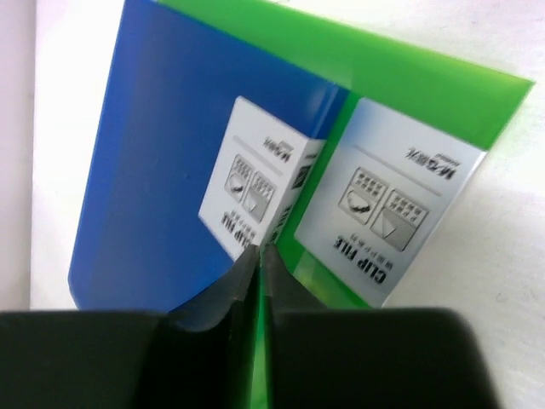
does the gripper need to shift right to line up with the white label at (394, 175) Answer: Yes.
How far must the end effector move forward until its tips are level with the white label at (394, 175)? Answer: 0.016 m.
